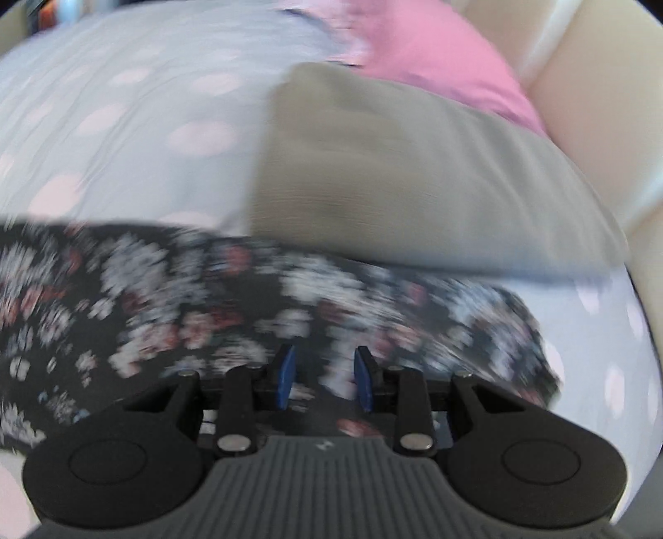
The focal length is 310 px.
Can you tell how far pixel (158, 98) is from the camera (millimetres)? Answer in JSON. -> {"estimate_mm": 309}
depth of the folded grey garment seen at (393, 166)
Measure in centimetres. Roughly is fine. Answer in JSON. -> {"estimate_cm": 23}
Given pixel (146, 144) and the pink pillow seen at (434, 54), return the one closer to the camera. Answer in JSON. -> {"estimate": "pixel (146, 144)"}
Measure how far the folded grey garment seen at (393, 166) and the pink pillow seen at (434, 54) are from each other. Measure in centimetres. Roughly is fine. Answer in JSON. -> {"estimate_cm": 37}
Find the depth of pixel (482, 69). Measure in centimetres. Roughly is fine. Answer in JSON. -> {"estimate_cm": 42}
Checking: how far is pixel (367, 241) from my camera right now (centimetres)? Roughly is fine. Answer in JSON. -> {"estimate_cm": 22}
